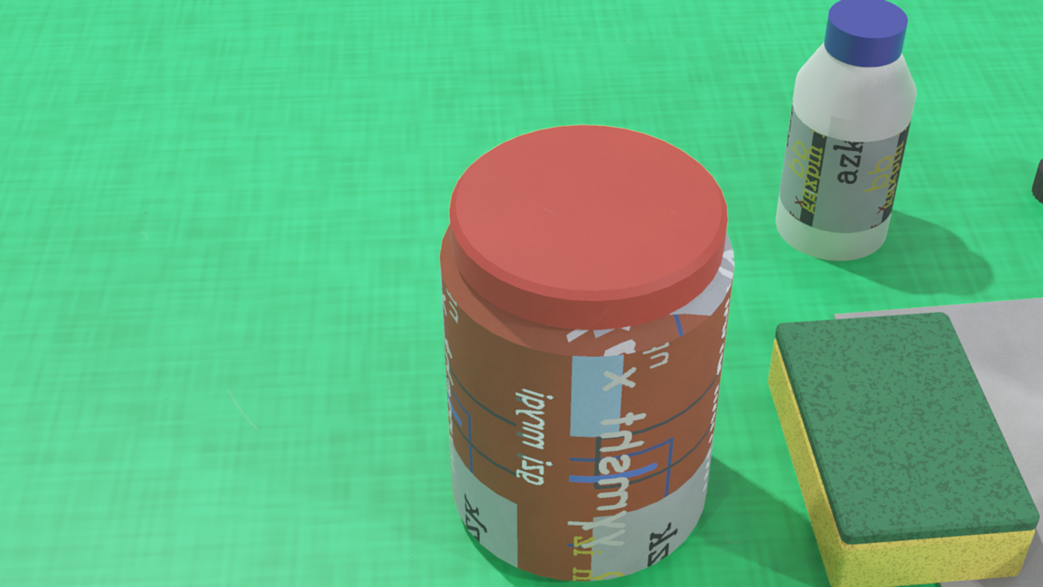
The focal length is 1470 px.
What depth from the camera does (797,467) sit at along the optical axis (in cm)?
51.7

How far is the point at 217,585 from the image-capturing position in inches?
19.23

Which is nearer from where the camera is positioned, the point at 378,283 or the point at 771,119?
the point at 378,283

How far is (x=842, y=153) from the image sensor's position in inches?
22.60

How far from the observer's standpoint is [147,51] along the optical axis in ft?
2.398

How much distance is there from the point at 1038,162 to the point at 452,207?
0.342m

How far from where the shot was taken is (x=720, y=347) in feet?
1.471

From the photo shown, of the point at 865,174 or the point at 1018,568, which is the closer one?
the point at 1018,568

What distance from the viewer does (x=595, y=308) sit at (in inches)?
15.95

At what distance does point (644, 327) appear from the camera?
0.415 m

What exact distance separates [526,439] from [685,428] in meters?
0.049

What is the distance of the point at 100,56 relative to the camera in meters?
0.728

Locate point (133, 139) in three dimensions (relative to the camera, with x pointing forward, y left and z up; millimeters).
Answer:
(675, 178, 71)

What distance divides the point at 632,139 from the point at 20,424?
0.256m

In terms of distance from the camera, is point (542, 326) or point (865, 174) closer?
point (542, 326)

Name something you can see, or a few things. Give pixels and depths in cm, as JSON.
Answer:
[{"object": "sponge", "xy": [898, 452], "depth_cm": 48.8}]

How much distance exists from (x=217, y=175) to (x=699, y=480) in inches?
11.19

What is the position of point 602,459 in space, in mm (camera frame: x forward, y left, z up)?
(442, -24, -50)
